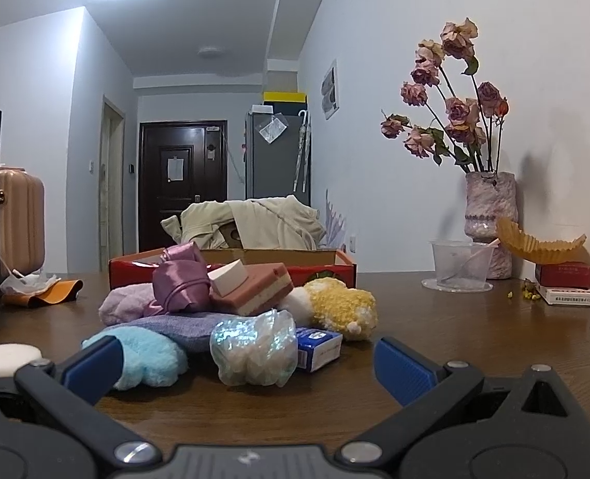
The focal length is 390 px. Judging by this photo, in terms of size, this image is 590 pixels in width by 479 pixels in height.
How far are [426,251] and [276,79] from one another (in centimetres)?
315.0

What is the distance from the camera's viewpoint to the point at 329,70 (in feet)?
8.344

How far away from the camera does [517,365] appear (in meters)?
0.311

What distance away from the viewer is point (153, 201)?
478.8cm

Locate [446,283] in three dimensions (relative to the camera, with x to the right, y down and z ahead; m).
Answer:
(0.293, 0.082, 0.701)

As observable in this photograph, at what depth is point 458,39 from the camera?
23.64 inches

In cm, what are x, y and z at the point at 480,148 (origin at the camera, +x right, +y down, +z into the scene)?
(45.9, -22.2, 84.8)

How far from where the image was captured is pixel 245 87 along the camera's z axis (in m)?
4.731

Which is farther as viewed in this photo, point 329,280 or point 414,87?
point 414,87

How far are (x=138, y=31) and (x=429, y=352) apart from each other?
391.7cm

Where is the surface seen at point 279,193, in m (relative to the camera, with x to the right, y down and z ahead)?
(-0.128, -0.401, 3.353)

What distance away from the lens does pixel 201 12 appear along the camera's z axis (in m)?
2.958

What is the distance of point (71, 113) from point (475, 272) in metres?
3.062

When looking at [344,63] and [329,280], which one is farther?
[344,63]

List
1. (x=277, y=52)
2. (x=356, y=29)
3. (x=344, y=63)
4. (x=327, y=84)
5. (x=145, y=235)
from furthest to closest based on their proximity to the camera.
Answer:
(x=145, y=235) → (x=277, y=52) → (x=327, y=84) → (x=344, y=63) → (x=356, y=29)

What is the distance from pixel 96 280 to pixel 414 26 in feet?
4.495

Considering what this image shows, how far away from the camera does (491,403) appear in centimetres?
8.1

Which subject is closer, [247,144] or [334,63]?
[334,63]

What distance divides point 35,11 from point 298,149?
2.733 meters

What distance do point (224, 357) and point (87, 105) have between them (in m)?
3.423

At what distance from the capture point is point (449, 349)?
36.9 cm

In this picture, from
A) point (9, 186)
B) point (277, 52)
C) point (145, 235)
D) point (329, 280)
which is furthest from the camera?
point (145, 235)

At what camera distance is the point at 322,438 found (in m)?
0.212
